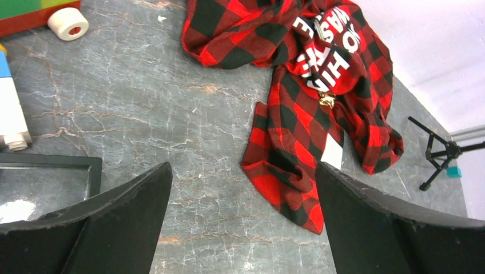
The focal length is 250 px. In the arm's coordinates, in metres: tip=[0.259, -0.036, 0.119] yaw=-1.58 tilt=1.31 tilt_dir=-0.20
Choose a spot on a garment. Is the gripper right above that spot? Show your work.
Garment: at (309, 37)
Spot straight below the gripper: (176, 192)
Gap right in the image ≈ 0.156 m
Gap up in the image ≈ 0.226 m
Image right, in the arm's axes = (cos(yaw), sin(yaw)) = (cos(-1.58), sin(-1.58)) = (-0.009, -1.000)
Image up, in the arm's axes = (-sin(yaw), cos(yaw)) = (1.000, -0.009)
Move = gap right * image right + gap up * image up = 0.156 * (-0.009, -1.000) + 0.226 * (1.000, -0.009) = (0.225, -0.158) m
Goal = tip + move = (0.259, -0.036) + (0.225, -0.158) = (0.484, -0.194) m
Distance to move = sqrt(0.225^2 + (-0.158)^2) = 0.275 m
Lined up (within 0.02 m)? 0.275 >= 0.02, so no
